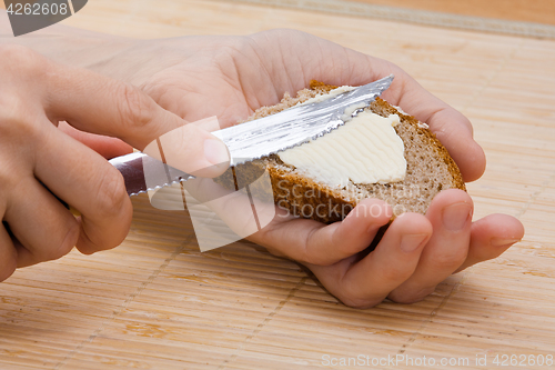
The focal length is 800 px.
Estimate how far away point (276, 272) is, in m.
0.319
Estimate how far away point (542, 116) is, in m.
0.424
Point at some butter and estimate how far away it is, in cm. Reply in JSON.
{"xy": [353, 152], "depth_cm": 31.8}
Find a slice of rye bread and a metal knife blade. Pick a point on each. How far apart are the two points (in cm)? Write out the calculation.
Slice of rye bread: pixel (347, 197), depth ~ 30.7 cm
Metal knife blade: pixel (255, 138), depth ~ 31.4 cm
Offset across the image ~ 4.2 cm
Depth offset = 31.4 - 30.7 = 0.7 cm
Total distance = sqrt(offset across the image**2 + depth offset**2) = sqrt(4.2**2 + 0.7**2) = 4.3 cm
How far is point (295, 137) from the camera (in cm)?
32.1
